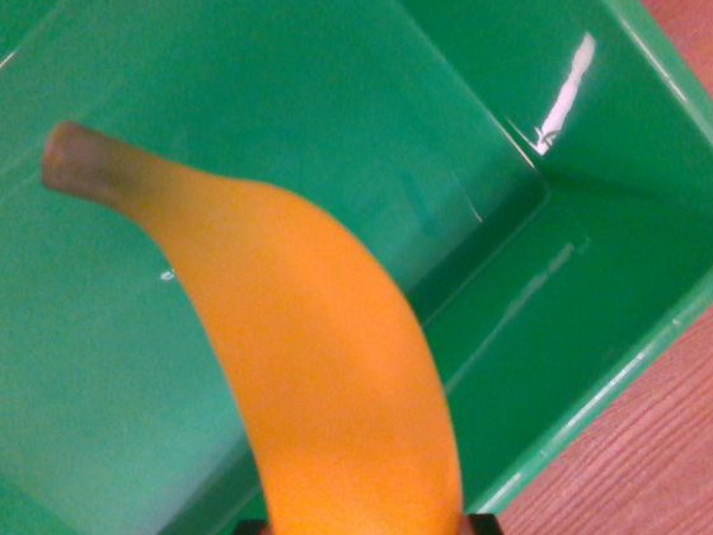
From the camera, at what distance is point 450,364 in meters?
0.375

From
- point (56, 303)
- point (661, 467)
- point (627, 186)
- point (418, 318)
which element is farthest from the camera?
point (661, 467)

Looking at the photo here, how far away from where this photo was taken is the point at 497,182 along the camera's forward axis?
0.406m

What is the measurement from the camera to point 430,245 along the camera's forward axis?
0.406 meters

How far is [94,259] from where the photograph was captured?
0.377 metres

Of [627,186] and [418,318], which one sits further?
[418,318]

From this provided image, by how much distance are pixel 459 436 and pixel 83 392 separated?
18.8 cm

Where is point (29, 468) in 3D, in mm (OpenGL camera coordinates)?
(-161, -99, -390)

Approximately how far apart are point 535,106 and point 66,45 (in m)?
0.216

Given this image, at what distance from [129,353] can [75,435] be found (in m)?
0.049

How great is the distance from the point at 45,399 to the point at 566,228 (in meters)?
0.270

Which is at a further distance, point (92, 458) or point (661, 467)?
point (661, 467)

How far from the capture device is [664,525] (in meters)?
0.463

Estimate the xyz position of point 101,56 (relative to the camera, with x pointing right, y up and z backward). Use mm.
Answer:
(-117, 97, -363)

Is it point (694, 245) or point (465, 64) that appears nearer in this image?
point (694, 245)

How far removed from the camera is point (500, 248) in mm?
411

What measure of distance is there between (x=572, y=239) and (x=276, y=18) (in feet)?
0.581

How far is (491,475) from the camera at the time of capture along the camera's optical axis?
0.302m

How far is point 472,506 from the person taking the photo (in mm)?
296

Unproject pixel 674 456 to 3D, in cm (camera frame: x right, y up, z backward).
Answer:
(18.7, -11.1, -45.5)

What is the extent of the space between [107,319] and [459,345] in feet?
0.567

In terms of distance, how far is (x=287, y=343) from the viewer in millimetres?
128

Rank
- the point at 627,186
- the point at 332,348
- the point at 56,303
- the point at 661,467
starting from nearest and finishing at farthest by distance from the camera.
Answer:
the point at 332,348 → the point at 627,186 → the point at 56,303 → the point at 661,467
